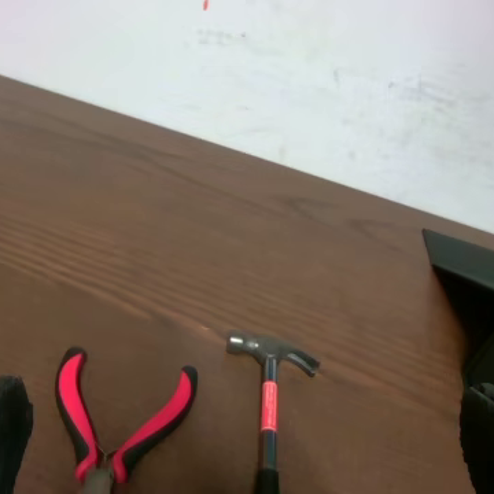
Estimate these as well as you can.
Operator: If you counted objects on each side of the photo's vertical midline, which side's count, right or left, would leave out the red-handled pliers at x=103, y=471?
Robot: right
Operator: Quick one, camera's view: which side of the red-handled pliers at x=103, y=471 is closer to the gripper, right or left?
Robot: right
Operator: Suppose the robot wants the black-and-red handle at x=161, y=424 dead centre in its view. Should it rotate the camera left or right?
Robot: left
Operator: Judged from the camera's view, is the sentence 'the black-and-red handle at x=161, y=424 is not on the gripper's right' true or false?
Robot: true
